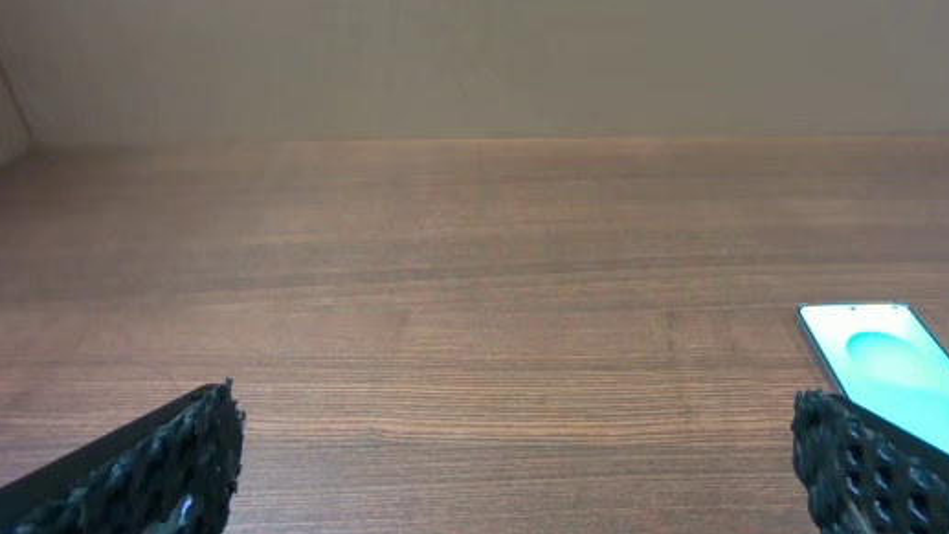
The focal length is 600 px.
**What side-to-side motion aligns the claw with the phone? I need it in centimeters.**
19.9 cm to the right, more or less.

**How much more forward travel do the fingers need to be level with the phone? I need it in centimeters.**
18.0 cm in the pointing direction.

